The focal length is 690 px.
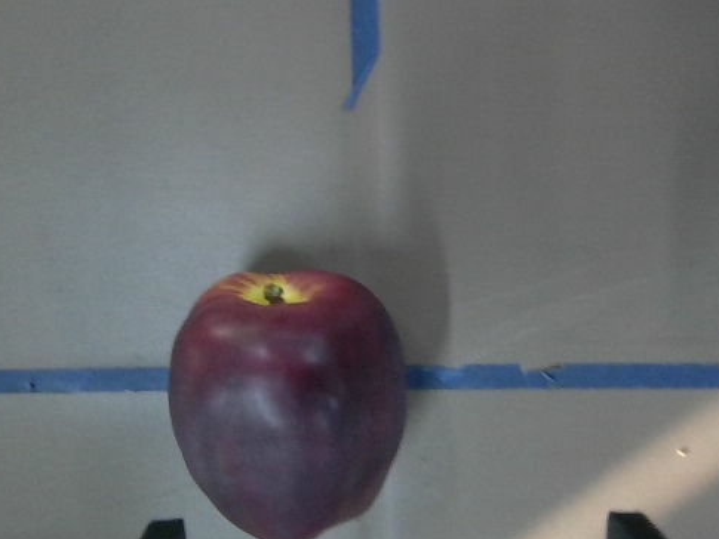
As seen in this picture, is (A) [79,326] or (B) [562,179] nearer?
(B) [562,179]

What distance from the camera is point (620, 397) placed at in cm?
25.8

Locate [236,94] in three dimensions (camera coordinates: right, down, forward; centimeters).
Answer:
(-4.3, -6.2, 24.4)

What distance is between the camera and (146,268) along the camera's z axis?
25.8cm

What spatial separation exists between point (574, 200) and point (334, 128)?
0.088 metres

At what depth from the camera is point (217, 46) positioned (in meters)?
0.241

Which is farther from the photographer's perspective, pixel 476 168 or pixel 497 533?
pixel 497 533

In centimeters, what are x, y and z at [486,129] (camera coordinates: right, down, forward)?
(4.4, -4.9, 24.2)

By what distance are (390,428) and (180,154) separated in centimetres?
12.3

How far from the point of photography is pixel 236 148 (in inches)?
9.74

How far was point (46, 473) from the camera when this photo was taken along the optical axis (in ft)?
0.910

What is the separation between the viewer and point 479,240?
24.9 cm

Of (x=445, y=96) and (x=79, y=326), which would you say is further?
(x=79, y=326)

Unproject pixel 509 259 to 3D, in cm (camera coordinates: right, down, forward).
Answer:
(5.4, -0.3, 25.0)

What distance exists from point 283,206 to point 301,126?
2.9 centimetres

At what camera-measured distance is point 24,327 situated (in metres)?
0.266

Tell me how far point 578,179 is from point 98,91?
17.3cm

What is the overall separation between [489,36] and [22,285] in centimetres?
19.5

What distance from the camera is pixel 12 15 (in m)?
0.243

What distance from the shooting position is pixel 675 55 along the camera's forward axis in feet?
0.768

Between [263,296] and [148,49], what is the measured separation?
9.8 cm
